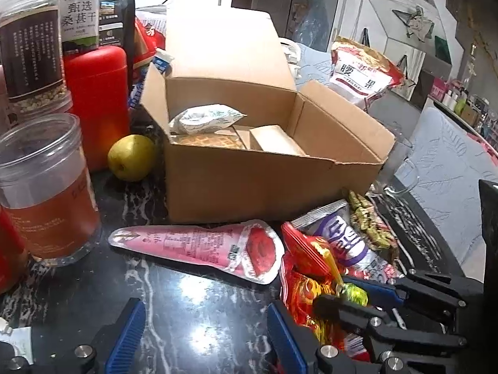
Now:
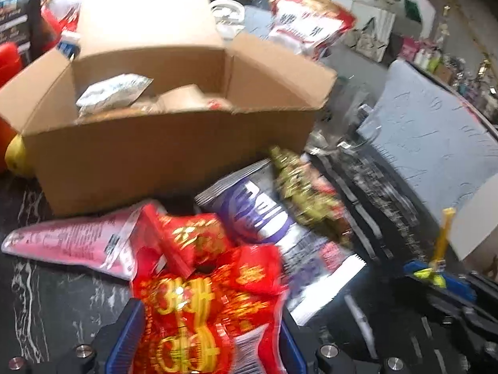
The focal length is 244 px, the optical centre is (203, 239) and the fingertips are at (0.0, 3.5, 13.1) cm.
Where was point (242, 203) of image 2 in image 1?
[334, 231]
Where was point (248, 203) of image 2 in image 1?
[339, 231]
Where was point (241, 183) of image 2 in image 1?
[333, 216]
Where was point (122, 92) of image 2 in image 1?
[220, 120]
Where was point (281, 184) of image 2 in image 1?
[356, 220]
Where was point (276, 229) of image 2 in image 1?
[358, 252]
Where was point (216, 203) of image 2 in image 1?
[311, 229]
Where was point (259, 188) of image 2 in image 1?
[345, 221]
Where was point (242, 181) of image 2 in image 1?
[333, 214]
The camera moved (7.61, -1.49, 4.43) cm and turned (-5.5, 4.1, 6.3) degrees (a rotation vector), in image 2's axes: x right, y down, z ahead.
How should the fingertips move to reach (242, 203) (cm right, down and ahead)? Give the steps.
In image 1: (334, 231)
Lens distortion: too large to triangulate
Estimated depth: about 16.2 cm
Right of the camera = (x - centre x) * depth / focal length = (242 - 203) * 16.2 / 244 = 2.6 cm
Down from the camera = (y - centre y) * depth / focal length = (203 - 239) * 16.2 / 244 = -2.4 cm
Offset = (right, down, depth) - fingertips = (2.6, -2.4, 16.2) - (0.0, 3.5, 13.1) = (2.6, -5.9, 3.1) cm
Between the fingers? no
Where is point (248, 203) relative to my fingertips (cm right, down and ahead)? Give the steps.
In image 1: (339, 231)
Lens distortion: too large to triangulate
Estimated depth: about 15.9 cm
Right of the camera = (x - centre x) * depth / focal length = (248 - 203) * 15.9 / 244 = 2.9 cm
Down from the camera = (y - centre y) * depth / focal length = (203 - 239) * 15.9 / 244 = -2.3 cm
Offset = (right, down, depth) - fingertips = (2.9, -2.3, 15.9) - (0.0, 3.5, 13.1) = (2.9, -5.8, 2.8) cm
Between the fingers? no
